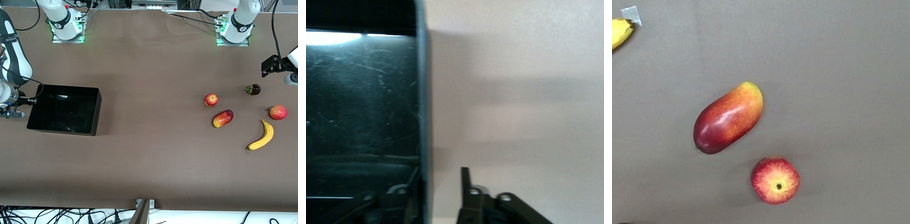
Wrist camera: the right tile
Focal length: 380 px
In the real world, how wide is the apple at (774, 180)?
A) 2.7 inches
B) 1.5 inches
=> A
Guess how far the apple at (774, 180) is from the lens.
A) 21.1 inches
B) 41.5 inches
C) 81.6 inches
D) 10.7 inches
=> A
